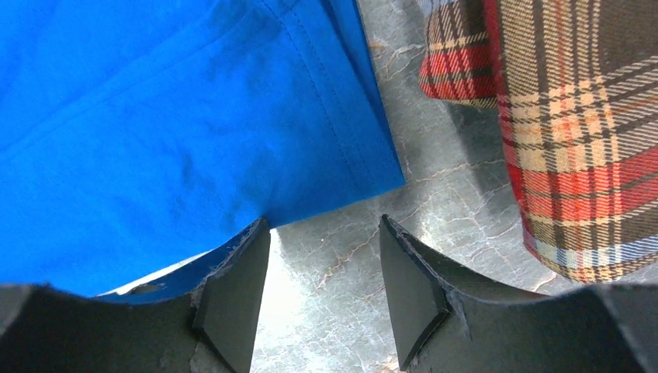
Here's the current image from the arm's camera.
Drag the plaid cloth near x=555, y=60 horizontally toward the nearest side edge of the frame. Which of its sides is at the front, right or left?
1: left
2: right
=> 2: right
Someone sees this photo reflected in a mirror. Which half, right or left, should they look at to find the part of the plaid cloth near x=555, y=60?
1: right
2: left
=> 2: left
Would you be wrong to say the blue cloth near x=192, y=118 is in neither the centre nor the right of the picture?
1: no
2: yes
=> 1: no
